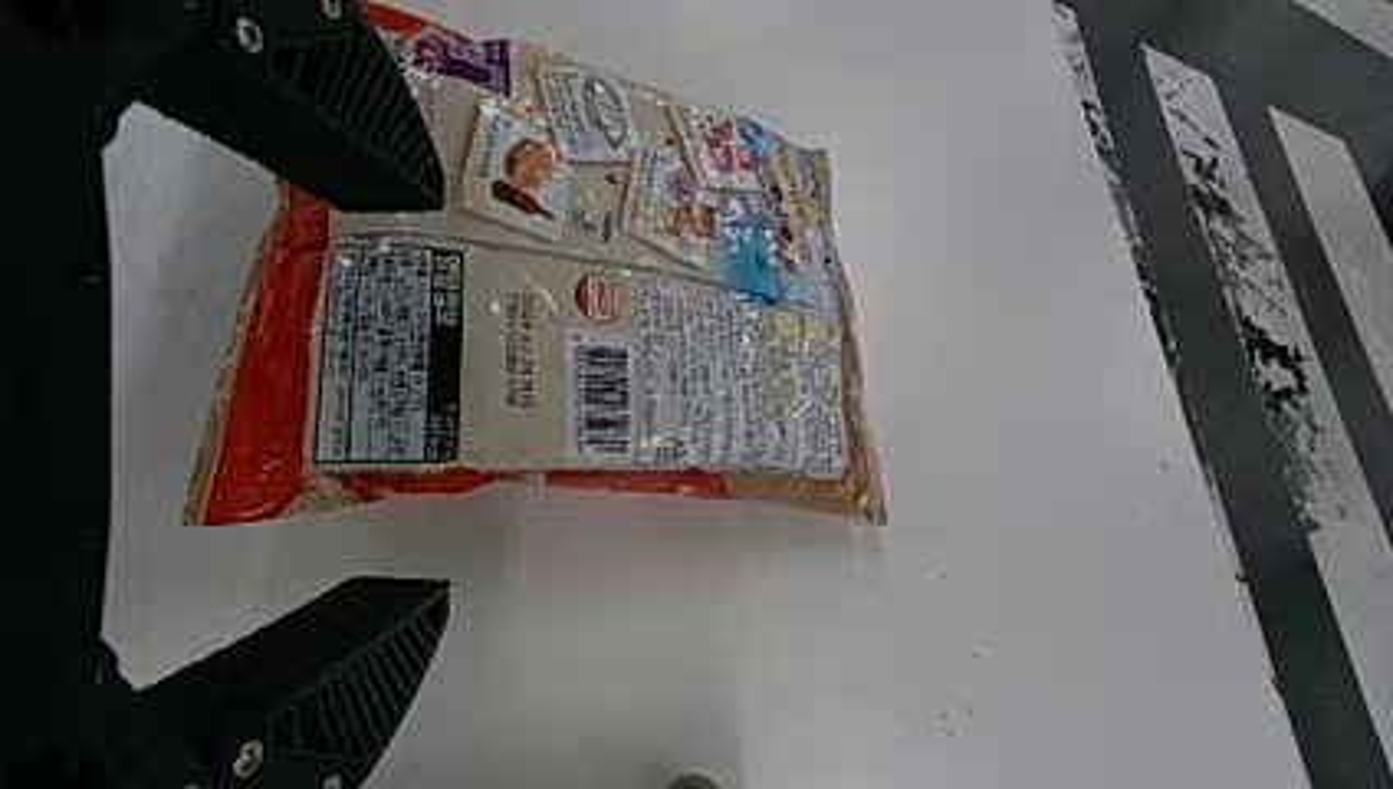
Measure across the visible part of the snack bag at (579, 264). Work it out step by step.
True size ≈ 19.8 cm
Edge pixels: (256, 266), (838, 263)
Apparent size = √((838 - 256)² + (266 - 263)²) = 582 px
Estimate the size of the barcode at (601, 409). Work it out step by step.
True size ≈ 3.2 cm
Edge pixels: (601, 346), (601, 455)
Apparent size = 455 - 346 = 109 px
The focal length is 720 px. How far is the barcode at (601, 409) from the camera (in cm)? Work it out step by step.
Depth = focal length × true size / apparent size = 720 × 3.2 / 109 = 21.1 cm
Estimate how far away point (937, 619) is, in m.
0.296
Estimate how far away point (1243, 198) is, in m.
2.331
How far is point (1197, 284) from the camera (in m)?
2.006
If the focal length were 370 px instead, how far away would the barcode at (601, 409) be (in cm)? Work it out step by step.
Depth = focal length × true size / apparent size = 370 × 3.2 / 109 = 10.9 cm
